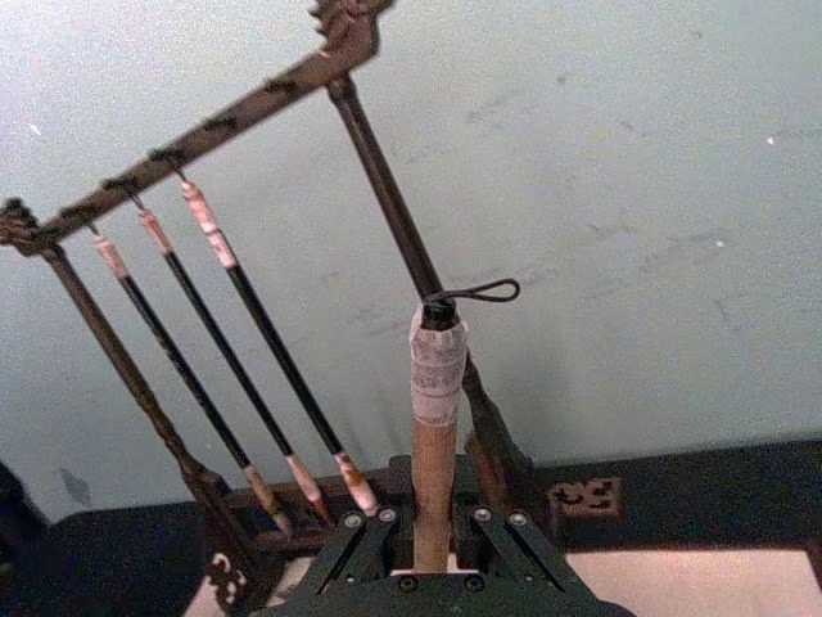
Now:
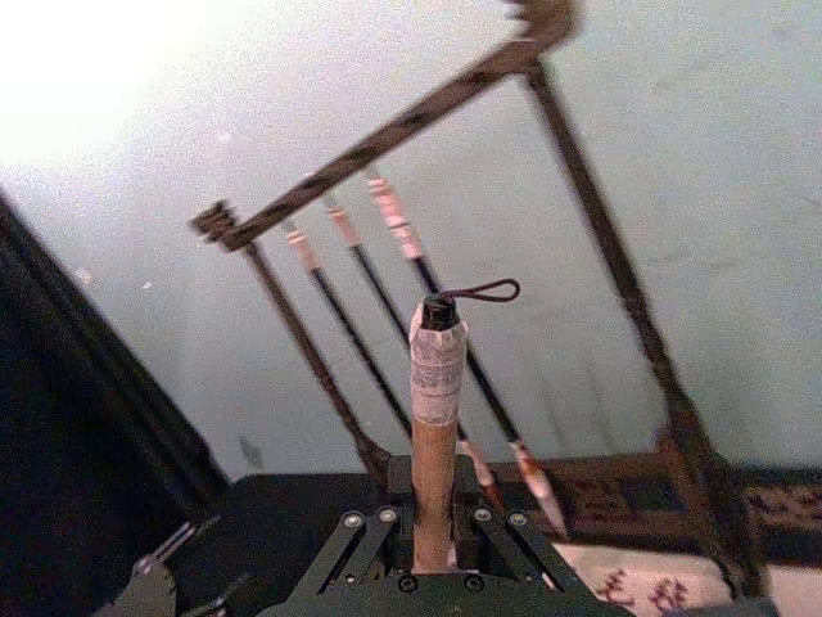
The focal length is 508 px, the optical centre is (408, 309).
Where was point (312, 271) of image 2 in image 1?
[123, 279]
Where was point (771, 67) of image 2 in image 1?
[556, 109]
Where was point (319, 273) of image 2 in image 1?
[130, 281]
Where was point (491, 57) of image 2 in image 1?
[298, 68]
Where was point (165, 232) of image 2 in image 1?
out of view
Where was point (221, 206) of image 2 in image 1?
[17, 204]
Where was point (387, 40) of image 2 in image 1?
[217, 44]
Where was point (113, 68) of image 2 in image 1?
out of view
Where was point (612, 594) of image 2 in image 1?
hidden
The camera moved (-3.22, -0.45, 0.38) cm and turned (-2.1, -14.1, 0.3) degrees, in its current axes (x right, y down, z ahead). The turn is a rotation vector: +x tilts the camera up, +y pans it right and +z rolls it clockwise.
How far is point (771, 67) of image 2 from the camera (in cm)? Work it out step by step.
Same point in image 1: (556, 109)
Lens distortion: small
Without the rotation = (556, 109) rotated by (2.1, 14.1, -0.3) degrees = (708, 62)
Parallax in x = 708 − 771 = -63 px
Pixels from centre = 708 − 408 = 300 px
Depth = (focal length × move right − pixels from centre × move ahead) ÷ parallax = (508 × (-3.22) − 300 × 0.38) ÷ (-63) = (-1635.76 − 114) ÷ (-63) = -1749.76 ÷ (-63) = 27.8 cm
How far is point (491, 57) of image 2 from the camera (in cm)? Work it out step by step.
Same point in image 1: (298, 68)
Lens distortion: small
Without the rotation = (298, 68) rotated by (2.1, 14.1, -0.3) degrees = (423, 51)
Parallax in x = 423 − 491 = -68 px
Pixels from centre = 423 − 408 = 15 px
Depth = (focal length × move right − pixels from centre × move ahead) ÷ parallax = (508 × (-3.22) − 15 × 0.38) ÷ (-68) = (-1635.76 − 5.7) ÷ (-68) = -1641.46 ÷ (-68) = 24.1 cm
